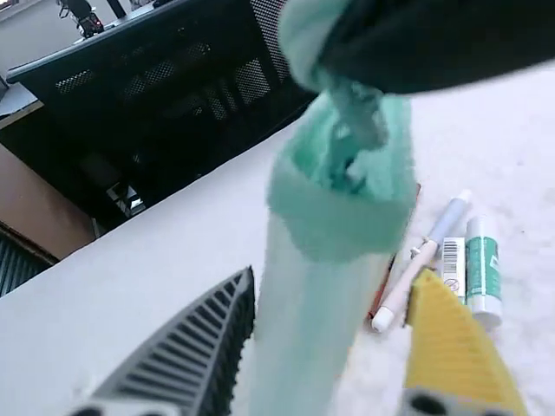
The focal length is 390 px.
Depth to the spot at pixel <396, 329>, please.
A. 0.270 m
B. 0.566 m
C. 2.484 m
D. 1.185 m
A
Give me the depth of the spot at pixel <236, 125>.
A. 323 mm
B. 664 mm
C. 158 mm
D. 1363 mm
B
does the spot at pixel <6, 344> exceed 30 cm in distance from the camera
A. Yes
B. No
A
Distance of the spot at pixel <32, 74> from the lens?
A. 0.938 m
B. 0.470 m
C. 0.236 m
B
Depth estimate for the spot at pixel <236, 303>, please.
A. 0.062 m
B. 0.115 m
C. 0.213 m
B
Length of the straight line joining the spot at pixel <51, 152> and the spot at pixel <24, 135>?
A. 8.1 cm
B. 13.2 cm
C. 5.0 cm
B
